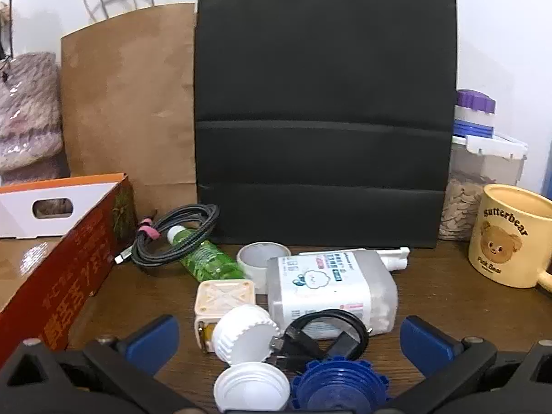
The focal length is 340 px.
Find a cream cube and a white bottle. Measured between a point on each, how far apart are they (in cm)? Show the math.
Cream cube: pixel (224, 296), depth ≈ 22.5 cm
White bottle: pixel (331, 290), depth ≈ 21.7 cm
Offset in the image plane ≈ 7.2 cm
Depth offset = 22.5 - 21.7 = 0.8 cm
Distance = √(offset in the image plane² + depth offset²) = √(7.2² + 0.8²) = 7.2 cm
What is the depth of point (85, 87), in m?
0.35
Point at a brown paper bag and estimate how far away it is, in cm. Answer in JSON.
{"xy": [130, 100], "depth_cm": 34.8}
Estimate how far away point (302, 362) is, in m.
0.20
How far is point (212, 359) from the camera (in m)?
0.21
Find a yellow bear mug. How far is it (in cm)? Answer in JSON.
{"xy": [518, 237], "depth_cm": 26.9}
